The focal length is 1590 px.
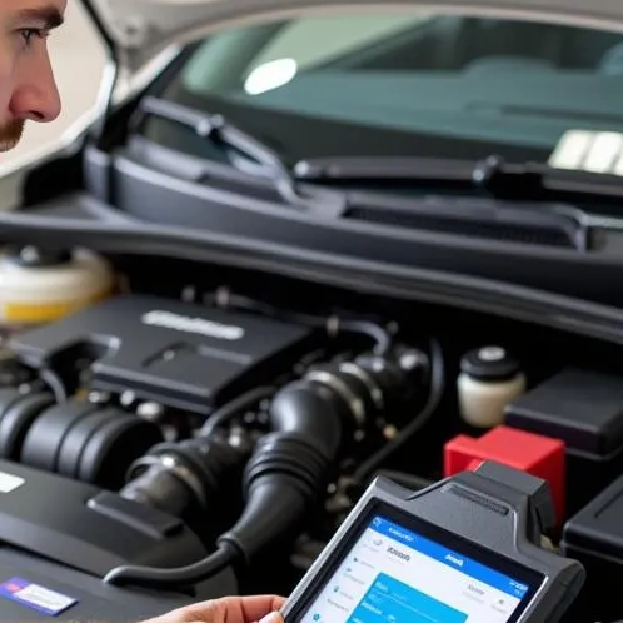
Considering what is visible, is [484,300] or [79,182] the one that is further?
[79,182]

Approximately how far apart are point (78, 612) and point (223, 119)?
1133mm

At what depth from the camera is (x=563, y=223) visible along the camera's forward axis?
2282mm

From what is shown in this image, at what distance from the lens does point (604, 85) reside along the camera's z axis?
2541 millimetres

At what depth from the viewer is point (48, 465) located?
2.14 metres

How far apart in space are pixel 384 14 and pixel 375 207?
0.44 m

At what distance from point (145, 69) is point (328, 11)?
1.35 ft

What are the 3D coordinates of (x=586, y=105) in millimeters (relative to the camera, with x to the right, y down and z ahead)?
(429, -322, 2511)

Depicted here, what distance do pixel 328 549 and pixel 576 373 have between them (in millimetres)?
749

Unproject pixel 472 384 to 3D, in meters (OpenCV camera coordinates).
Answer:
(0.22, 0.10, 2.20)

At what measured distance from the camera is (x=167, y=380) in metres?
2.25

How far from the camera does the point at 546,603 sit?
1.41 metres

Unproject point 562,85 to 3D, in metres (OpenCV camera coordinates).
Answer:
(0.40, -0.36, 2.57)

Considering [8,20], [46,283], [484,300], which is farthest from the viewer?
[46,283]

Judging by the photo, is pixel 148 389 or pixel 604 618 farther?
pixel 148 389

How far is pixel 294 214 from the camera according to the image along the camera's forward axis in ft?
7.83

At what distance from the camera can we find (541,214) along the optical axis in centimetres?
231

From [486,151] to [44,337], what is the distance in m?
0.74

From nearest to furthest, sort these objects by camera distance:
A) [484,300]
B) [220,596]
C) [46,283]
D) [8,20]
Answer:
[8,20] < [220,596] < [484,300] < [46,283]

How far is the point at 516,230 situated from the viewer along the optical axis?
2302 mm

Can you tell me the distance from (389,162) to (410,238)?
21 cm

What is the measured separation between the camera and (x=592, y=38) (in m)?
2.63
